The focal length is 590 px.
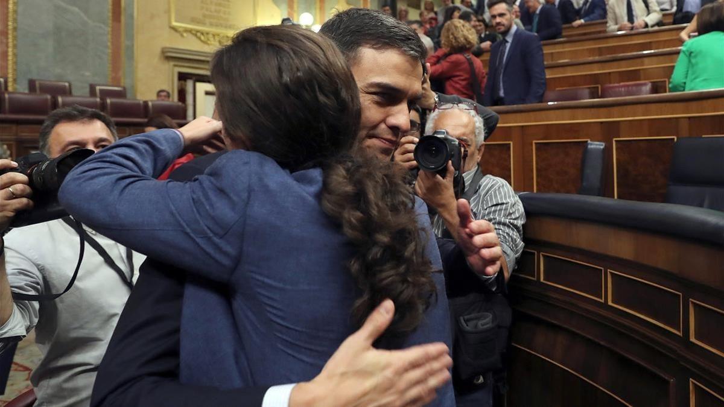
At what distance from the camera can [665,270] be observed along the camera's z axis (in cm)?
116

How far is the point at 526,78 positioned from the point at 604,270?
2296 mm

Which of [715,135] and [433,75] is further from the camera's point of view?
[433,75]

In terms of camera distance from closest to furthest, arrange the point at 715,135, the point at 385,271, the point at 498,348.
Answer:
the point at 385,271 → the point at 498,348 → the point at 715,135

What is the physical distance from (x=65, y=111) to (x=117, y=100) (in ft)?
16.2

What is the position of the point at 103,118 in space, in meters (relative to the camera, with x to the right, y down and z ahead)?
(-0.63, -0.21, 1.42)

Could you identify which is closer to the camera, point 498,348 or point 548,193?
point 498,348

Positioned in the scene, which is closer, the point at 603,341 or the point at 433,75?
the point at 603,341

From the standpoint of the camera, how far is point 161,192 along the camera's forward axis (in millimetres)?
565

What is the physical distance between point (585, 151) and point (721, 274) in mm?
1445

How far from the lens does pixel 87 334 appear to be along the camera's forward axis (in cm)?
111

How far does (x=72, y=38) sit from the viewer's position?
6.83m

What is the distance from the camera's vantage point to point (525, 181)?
10.2ft

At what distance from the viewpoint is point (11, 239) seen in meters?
1.08

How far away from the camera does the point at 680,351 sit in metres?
1.11

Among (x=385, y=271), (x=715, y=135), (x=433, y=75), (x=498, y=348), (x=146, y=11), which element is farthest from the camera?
(x=146, y=11)

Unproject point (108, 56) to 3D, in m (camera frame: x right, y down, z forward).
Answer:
(-3.05, -1.76, 7.06)

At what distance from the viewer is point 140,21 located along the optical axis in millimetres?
7344

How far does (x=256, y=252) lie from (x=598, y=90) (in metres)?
4.17

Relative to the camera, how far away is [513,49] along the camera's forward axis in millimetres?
3420

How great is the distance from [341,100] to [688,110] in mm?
2388

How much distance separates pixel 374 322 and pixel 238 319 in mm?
135

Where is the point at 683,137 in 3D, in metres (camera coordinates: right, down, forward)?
(1.20, -0.25, 2.19)
